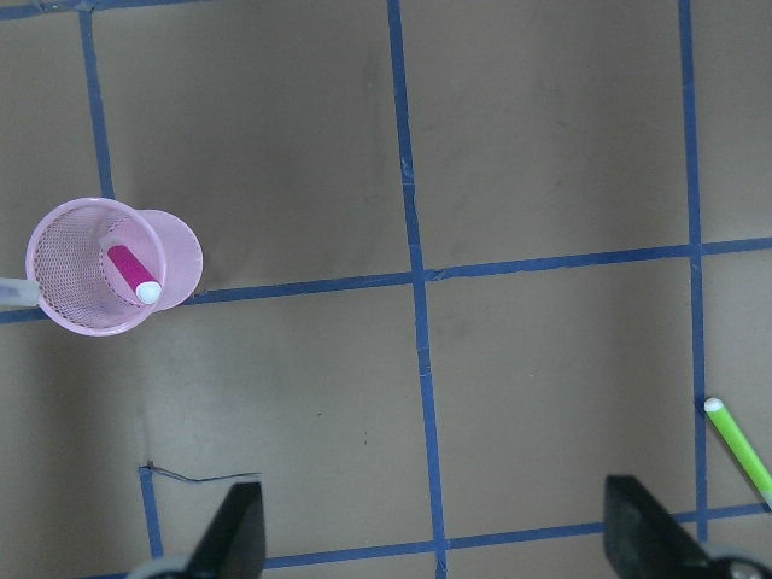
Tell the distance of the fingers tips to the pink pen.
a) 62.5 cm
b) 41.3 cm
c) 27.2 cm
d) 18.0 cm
c
